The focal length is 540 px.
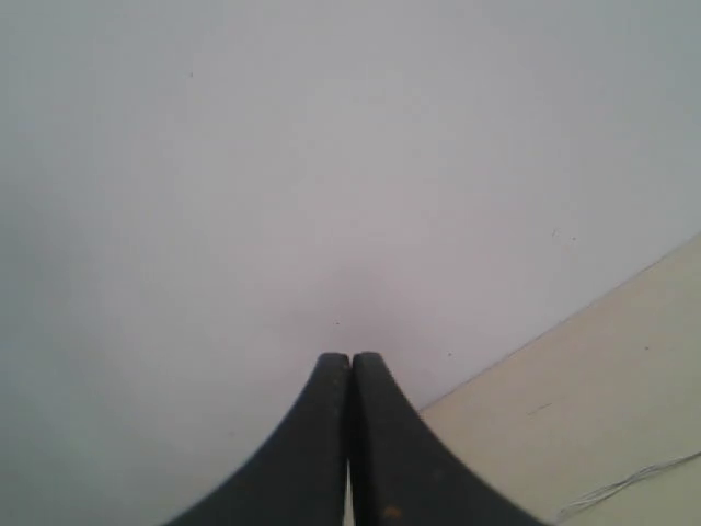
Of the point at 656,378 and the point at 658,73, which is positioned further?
the point at 658,73

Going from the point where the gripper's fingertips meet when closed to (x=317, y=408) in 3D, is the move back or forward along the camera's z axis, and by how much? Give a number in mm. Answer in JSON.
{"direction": "back", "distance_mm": 30}

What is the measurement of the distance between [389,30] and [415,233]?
24.1cm

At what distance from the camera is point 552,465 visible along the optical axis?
1.558ft

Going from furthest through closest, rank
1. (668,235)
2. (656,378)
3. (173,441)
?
(173,441) → (668,235) → (656,378)

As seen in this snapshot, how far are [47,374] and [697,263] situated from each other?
2.880ft

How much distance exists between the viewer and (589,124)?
24.05 inches

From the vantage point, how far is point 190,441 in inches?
31.90

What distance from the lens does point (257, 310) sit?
2.422ft

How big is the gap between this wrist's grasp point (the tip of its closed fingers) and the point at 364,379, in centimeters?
2.0

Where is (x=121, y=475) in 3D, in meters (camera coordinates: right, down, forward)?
(-0.354, 0.363, 0.848)

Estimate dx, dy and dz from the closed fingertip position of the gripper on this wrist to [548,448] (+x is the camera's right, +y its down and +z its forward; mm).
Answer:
(182, 157, 375)

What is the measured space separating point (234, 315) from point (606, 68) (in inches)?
21.51

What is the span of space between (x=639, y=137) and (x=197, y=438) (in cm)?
71.2

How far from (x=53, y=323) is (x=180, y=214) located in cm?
27.1

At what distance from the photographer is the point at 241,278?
0.730 metres

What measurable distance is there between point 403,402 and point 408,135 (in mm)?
579

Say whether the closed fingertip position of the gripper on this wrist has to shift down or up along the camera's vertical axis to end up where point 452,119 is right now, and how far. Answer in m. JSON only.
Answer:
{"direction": "up", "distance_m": 0.174}

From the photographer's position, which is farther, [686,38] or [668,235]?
[668,235]

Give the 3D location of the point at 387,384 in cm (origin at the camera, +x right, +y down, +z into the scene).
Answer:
(0.7, 2.6, 10.0)

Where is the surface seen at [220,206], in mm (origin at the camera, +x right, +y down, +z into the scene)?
(-168, -46, 709)

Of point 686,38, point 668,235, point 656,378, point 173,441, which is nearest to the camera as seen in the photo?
point 656,378

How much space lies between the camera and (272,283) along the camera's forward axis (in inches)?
28.53

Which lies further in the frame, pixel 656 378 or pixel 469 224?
pixel 469 224

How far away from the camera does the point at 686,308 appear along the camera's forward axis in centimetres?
52.9

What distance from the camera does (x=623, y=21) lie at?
1.897ft

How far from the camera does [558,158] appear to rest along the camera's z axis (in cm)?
62.6
